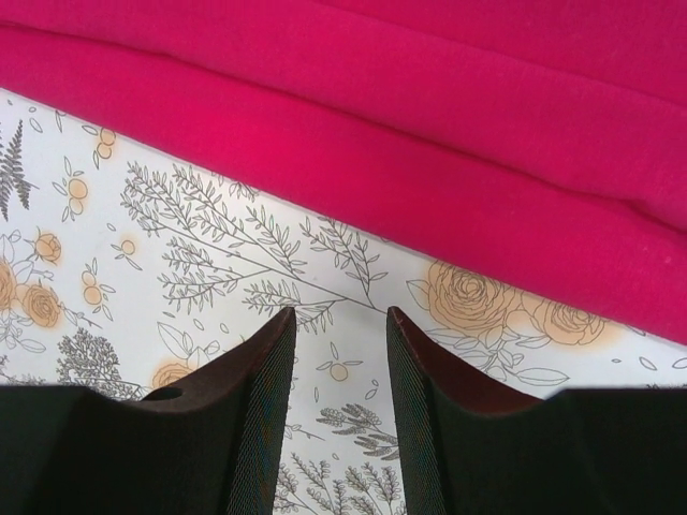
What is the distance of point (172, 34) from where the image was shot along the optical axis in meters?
0.189

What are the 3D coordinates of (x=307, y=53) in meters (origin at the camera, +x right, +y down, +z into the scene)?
(-0.015, -0.087, 0.175)

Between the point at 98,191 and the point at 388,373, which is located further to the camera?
the point at 98,191

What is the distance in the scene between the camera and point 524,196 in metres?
0.165

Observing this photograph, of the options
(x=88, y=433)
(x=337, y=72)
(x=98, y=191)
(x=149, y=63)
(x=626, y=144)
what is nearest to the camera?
(x=88, y=433)

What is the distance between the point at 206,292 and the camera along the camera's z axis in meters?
0.220

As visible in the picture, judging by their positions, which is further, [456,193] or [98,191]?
[98,191]

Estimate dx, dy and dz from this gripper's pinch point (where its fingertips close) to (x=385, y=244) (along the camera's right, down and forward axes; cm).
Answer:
(2.0, -2.7, 3.9)

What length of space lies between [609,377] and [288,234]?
15.2 centimetres

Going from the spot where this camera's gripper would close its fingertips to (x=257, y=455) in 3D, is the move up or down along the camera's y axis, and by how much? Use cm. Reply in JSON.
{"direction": "down", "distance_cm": 2.0}

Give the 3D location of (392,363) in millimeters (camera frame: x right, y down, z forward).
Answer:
(15, 31, 128)

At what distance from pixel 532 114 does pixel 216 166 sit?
13.9 centimetres

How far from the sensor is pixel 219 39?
184 millimetres

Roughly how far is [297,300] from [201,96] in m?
0.106

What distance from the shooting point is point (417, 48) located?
16.4cm

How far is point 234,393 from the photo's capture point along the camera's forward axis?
0.246 feet

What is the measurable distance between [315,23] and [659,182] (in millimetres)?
145

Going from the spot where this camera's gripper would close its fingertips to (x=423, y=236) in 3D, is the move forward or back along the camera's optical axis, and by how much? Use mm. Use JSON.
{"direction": "forward", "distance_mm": 30}

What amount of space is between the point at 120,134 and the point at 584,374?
0.810ft

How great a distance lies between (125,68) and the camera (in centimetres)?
20.0

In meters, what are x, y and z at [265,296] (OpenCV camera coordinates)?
(-0.039, 0.017, 0.211)

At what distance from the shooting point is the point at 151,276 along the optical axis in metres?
0.227

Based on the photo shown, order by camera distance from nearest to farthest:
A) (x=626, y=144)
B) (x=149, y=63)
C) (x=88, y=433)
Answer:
1. (x=88, y=433)
2. (x=626, y=144)
3. (x=149, y=63)

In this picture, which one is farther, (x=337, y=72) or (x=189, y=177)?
(x=189, y=177)

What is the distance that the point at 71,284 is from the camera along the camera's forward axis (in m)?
0.245

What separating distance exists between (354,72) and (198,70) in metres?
0.074

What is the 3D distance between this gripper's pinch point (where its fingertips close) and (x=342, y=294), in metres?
0.050
